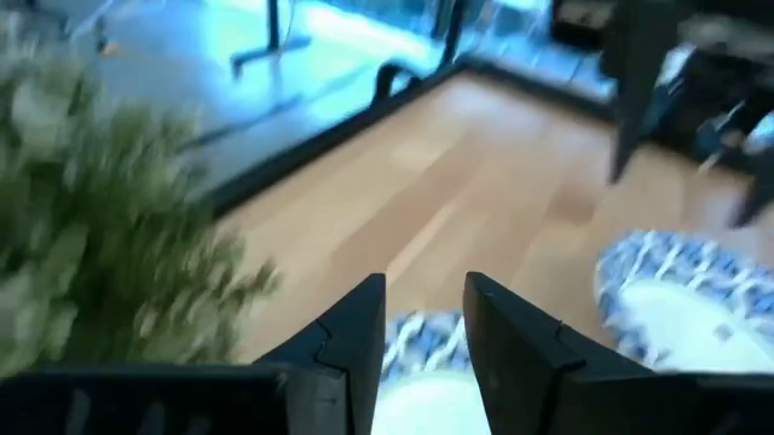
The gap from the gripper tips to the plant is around 4 in.
